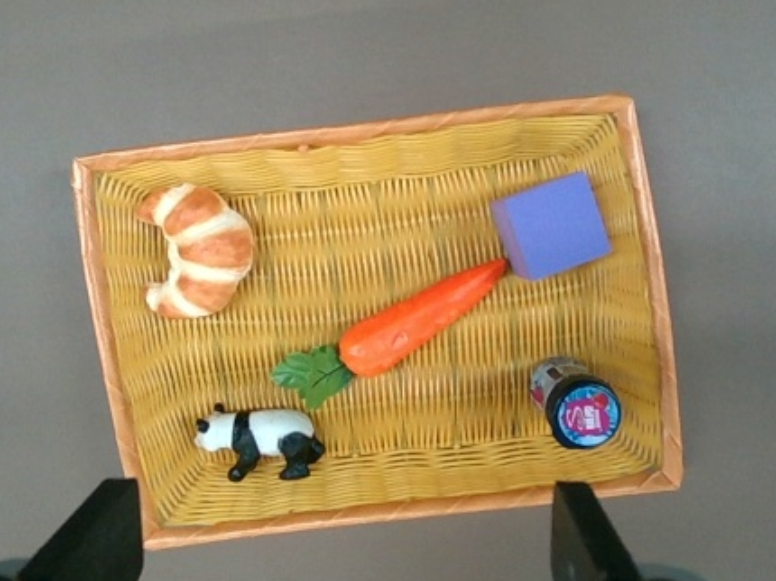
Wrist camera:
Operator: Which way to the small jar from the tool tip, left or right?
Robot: Right.
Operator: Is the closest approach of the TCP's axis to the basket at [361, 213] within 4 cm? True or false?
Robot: False.
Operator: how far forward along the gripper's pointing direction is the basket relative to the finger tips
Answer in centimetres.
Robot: 38.9 cm.
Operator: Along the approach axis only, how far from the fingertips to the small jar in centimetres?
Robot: 29.8 cm.
